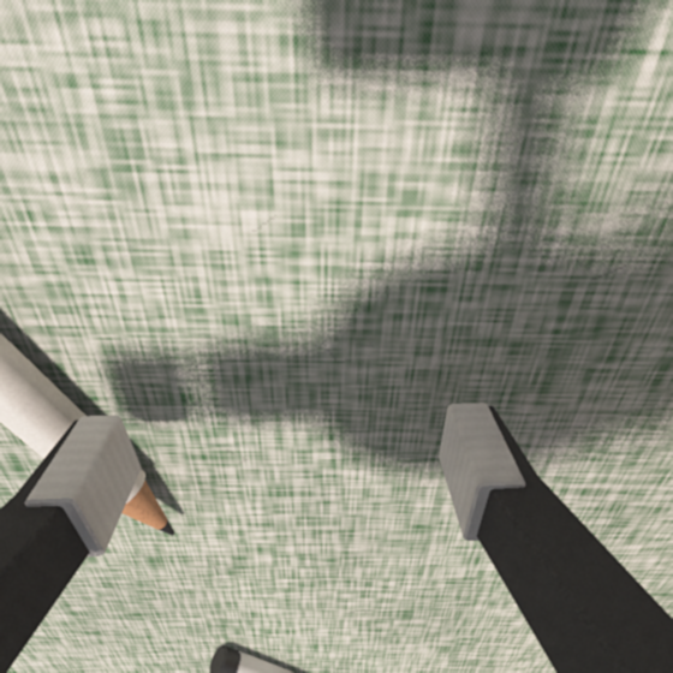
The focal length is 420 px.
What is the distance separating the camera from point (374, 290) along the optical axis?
101 mm

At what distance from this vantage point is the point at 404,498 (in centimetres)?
14.2

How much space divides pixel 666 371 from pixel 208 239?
0.406 feet

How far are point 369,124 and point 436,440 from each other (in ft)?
0.29

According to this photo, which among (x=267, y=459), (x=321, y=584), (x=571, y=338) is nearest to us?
(x=571, y=338)

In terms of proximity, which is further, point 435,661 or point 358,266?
point 435,661

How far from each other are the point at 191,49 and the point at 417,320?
0.07 metres

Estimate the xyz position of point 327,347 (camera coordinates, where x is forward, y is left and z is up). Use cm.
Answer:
(11.0, 0.2, -0.3)

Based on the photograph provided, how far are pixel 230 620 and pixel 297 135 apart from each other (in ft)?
0.65

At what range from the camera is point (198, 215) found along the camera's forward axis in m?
0.09

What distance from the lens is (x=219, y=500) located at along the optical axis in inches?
5.59

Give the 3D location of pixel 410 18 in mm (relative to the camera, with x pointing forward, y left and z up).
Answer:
(73, -13, 55)

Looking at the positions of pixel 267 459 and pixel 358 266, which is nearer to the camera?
pixel 358 266

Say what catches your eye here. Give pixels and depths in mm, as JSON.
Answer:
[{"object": "marker", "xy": [49, 420], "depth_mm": 107}]

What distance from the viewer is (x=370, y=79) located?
78 mm

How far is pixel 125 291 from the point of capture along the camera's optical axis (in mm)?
100

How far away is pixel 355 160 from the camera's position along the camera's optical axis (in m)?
0.09

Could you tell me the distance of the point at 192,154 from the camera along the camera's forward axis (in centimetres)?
8.5
